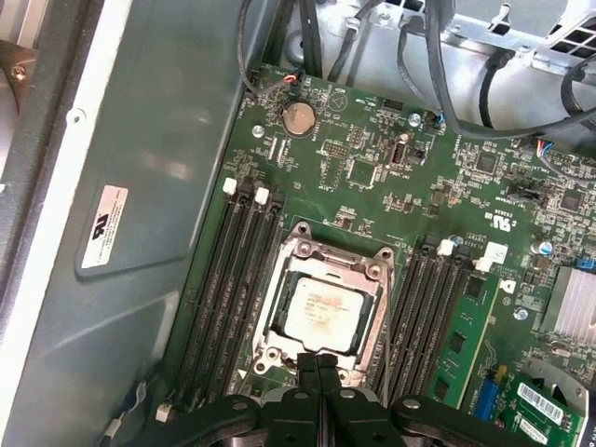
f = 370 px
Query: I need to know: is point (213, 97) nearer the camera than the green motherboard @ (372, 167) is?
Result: Yes
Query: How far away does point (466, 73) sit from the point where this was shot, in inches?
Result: 9.7
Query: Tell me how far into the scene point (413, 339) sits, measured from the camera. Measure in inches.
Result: 9.1
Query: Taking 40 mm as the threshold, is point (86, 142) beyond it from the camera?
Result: Yes
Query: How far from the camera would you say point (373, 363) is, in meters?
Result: 0.236
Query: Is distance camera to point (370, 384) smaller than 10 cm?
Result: No
